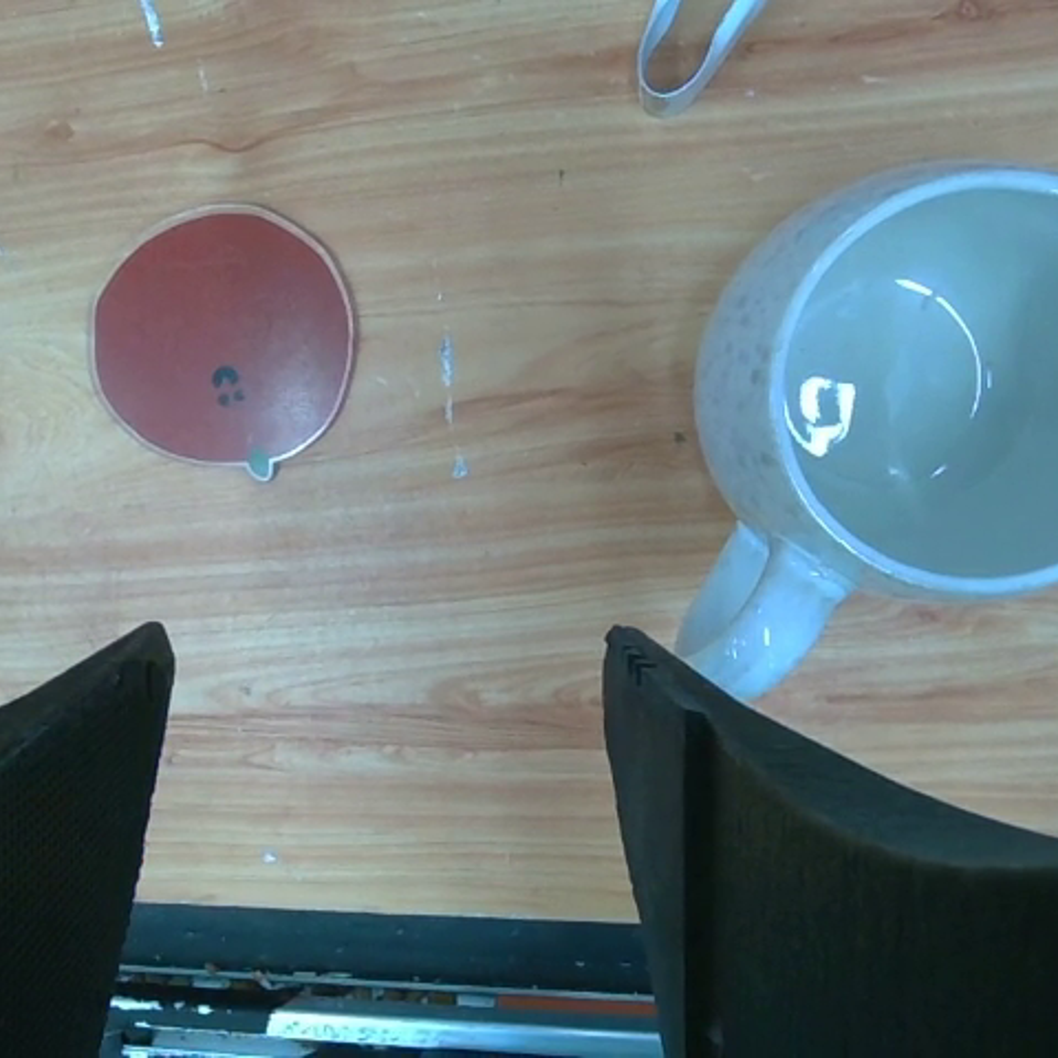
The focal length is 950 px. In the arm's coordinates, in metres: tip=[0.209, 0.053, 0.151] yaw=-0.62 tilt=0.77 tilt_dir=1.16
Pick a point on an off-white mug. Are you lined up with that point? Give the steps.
Off-white mug: at (964, 362)
Going straight down, the gripper lands at: (505, 532)
Gap right in the image ≈ 0.123 m
Gap up in the image ≈ 0.050 m
Image right, in the arm's axes = (cos(yaw), sin(yaw)) = (cos(-0.62), sin(-0.62)) = (0.814, -0.581)
Image up, in the arm's axes = (-sin(yaw), cos(yaw)) = (0.581, 0.814)
Move = gap right × image right + gap up × image up = 0.123 × (0.814, -0.581) + 0.050 × (0.581, 0.814) = (0.129, -0.031) m
Target = tip + move = (0.209, 0.053) + (0.129, -0.031) = (0.338, 0.022) m
Length of the move = √(0.129² + (-0.031)²) = 0.133 m
Lined up (within 0.02 m)? 0.133 ≥ 0.02, so no
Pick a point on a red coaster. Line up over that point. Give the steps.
Red coaster: at (225, 325)
Going straight down, the gripper lands at: (505, 532)
Gap right in the image ≈ -0.088 m
Gap up in the image ≈ 0.064 m
Image right, in the arm's axes = (cos(yaw), sin(yaw)) = (cos(-0.62), sin(-0.62)) = (0.814, -0.581)
Image up, in the arm's axes = (-sin(yaw), cos(yaw)) = (0.581, 0.814)
Move = gap right × image right + gap up × image up = -0.088 × (0.814, -0.581) + 0.064 × (0.581, 0.814) = (-0.034, 0.103) m
Target = tip + move = (0.209, 0.053) + (-0.034, 0.103) = (0.175, 0.156) m
Length of the move = √((-0.034)² + 0.103²) = 0.108 m
Lined up before moving (within 0.02 m)? 0.108 ≥ 0.02, so no
